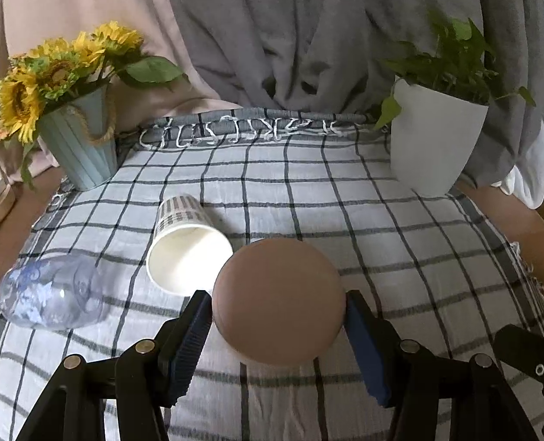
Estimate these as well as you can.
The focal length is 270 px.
measured distance the point at <335, 359> to the point at <432, 96> (cm) ... 29.4
the white paper cup z distance from camera (cm) ... 21.3
checked tablecloth visible ... Yes.
distance from camera to the point at <424, 336> (cm) ... 18.6
